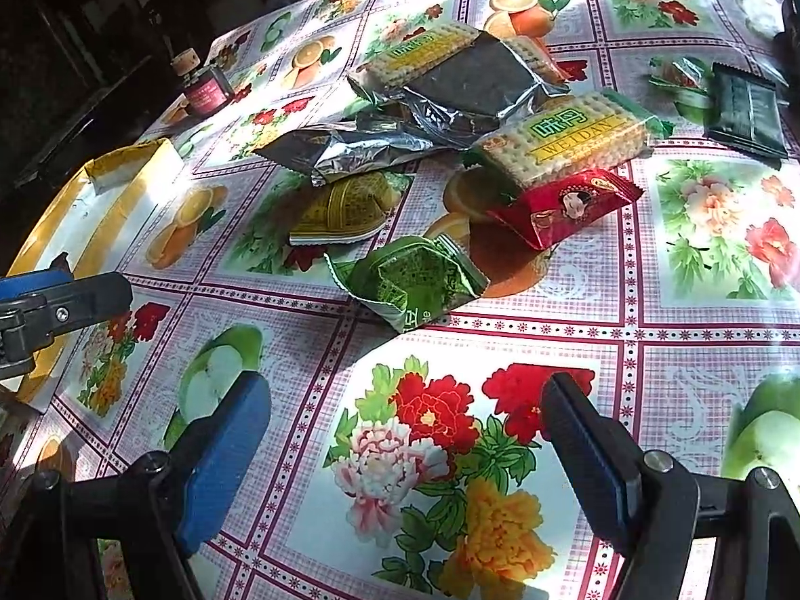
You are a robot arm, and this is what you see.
1. For someone behind the camera facing the same way, is the red snack packet seen at (547, 213) on their left-hand side?
No
2. Does the right half of the photo contain more or less of the red snack packet seen at (547, 213) than the left half?
More
